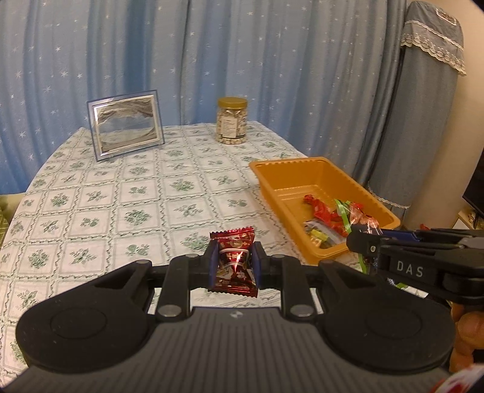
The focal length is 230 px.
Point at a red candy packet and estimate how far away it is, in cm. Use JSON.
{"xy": [234, 277], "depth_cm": 13.9}
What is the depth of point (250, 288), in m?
0.14
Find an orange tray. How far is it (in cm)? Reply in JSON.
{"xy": [284, 180], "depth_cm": 52.0}
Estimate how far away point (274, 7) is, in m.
0.74
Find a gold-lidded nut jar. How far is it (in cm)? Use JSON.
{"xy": [230, 131], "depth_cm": 69.6}
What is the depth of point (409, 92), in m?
0.90
